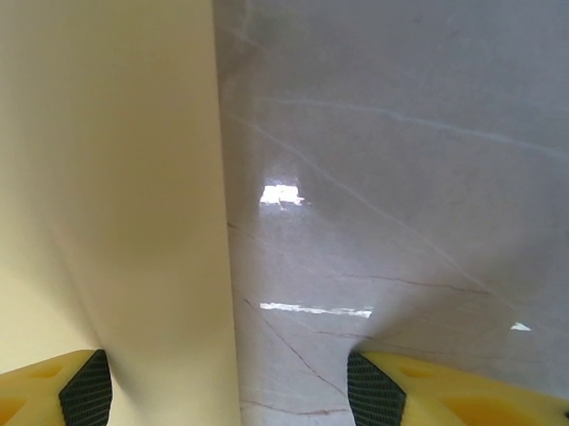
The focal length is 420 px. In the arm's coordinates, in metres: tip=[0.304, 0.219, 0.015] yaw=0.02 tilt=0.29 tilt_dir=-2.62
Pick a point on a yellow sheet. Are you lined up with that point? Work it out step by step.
Yellow sheet: pixel (55, 180)
Spot straight below the gripper: (237, 348)
Offset right in the picture ≈ -0.035 m
Offset up in the picture ≈ 0.042 m
Picture right, in the arm's axes = (cos(yaw), sin(yaw)) = (cos(0.02), sin(0.02)) = (1.000, 0.020)
Picture up, in the arm's axes = (-sin(yaw), cos(yaw)) = (-0.020, 1.000)
Move = offset right × picture right + offset up × picture up = -0.035 × (1.000, 0.020) + 0.042 × (-0.020, 1.000) = (-0.036, 0.041) m
Goal = tip + move = (0.304, 0.219) + (-0.036, 0.041) = (0.268, 0.260) m
Distance to move = √((-0.036)² + 0.041²) = 0.055 m
Lined up (within 0.02 m)? 0.055 ≥ 0.02, so no
